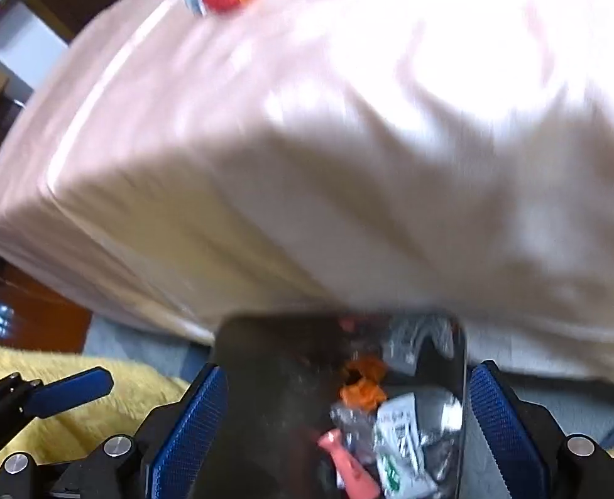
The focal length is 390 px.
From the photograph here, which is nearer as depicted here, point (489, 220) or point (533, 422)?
point (533, 422)

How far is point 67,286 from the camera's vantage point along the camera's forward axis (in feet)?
1.479

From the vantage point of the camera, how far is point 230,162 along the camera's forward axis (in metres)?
0.153

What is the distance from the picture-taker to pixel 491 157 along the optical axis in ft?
0.354

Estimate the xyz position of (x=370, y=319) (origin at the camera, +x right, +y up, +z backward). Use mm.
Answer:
(45, -50, -270)

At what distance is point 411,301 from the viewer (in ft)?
0.742

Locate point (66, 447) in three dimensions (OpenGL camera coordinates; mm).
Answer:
(-203, -156, -242)

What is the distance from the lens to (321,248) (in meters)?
0.196

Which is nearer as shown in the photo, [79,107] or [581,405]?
[79,107]

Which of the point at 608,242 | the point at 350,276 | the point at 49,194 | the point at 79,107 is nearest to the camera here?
the point at 608,242

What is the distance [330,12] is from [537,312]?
189 millimetres

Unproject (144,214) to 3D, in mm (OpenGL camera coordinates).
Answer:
(-96, 21, -215)

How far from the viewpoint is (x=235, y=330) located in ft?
0.980

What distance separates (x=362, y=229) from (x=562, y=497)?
0.439ft

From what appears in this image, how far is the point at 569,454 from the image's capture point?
60 mm

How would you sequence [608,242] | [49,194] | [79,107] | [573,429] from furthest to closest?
[573,429] > [79,107] > [49,194] > [608,242]

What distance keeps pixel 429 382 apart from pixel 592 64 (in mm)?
364

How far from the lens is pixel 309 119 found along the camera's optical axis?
0.125 metres

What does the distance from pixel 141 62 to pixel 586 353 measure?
0.381 metres

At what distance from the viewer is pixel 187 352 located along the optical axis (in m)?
0.602

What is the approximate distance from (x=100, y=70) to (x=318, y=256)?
295 millimetres

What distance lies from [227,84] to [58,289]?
1.635 ft

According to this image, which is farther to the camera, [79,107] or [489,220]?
[79,107]
